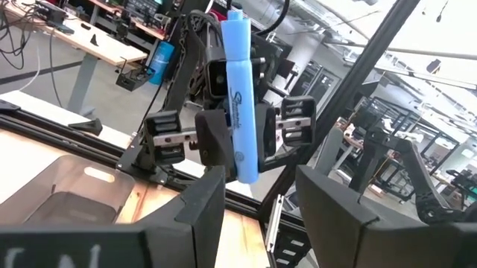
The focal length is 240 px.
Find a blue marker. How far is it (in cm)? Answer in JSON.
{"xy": [235, 26], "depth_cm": 14.7}
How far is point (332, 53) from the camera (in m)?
4.882
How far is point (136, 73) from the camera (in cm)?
207.1
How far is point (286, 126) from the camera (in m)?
0.273
